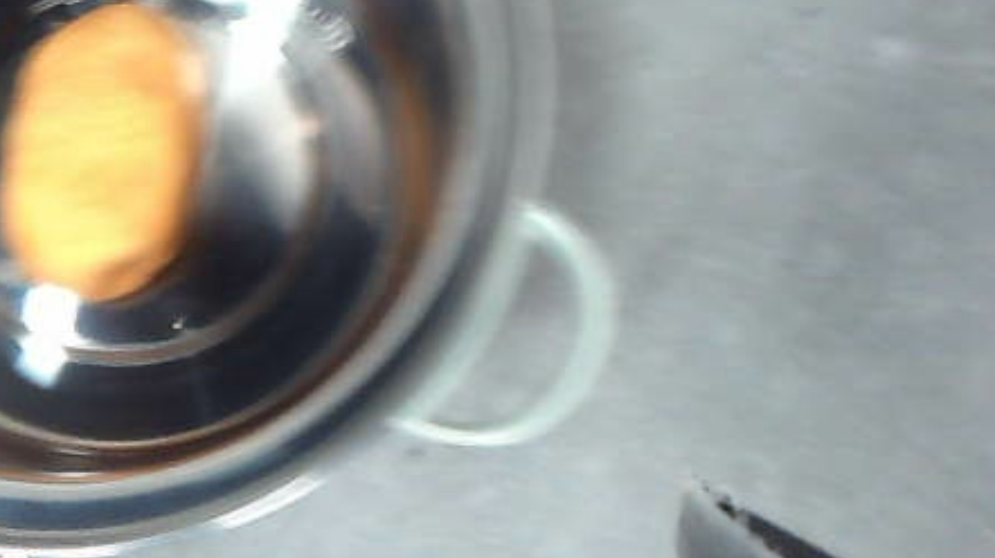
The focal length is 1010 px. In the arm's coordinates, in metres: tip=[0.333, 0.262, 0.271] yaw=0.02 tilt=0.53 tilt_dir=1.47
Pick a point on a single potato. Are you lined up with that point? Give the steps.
Single potato: pixel (109, 145)
Spot straight below the gripper: (307, 488)
Error right in the image ≈ -0.057 m
Error up in the image ≈ 0.094 m
Image right, in the arm's axes = (cos(yaw), sin(yaw)) = (cos(0.02), sin(0.02)) = (1.000, 0.020)
Image up, in the arm's axes = (-sin(yaw), cos(yaw)) = (-0.020, 1.000)
Move = error right × image right + error up × image up = -0.057 × (1.000, 0.020) + 0.094 × (-0.020, 1.000) = (-0.059, 0.093) m
Target = tip + move = (0.333, 0.262) + (-0.059, 0.093) = (0.274, 0.355) m
Distance to move = √((-0.059)² + 0.093²) = 0.110 m
Lined up (within 0.02 m)? 0.110 ≥ 0.02, so no
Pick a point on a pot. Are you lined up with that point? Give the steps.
Pot: pixel (500, 43)
Spot straight below the gripper: (307, 488)
Error right in the image ≈ 0.049 m
Error up in the image ≈ 0.121 m
Image right, in the arm's axes = (cos(yaw), sin(yaw)) = (cos(0.02), sin(0.02)) = (1.000, 0.020)
Image up, in the arm's axes = (-sin(yaw), cos(yaw)) = (-0.020, 1.000)
Move = error right × image right + error up × image up = 0.049 × (1.000, 0.020) + 0.121 × (-0.020, 1.000) = (0.047, 0.122) m
Target = tip + move = (0.333, 0.262) + (0.047, 0.122) = (0.380, 0.384) m
Distance to move = √(0.047² + 0.122²) = 0.131 m
Lined up (within 0.02 m)? 0.131 ≥ 0.02, so no
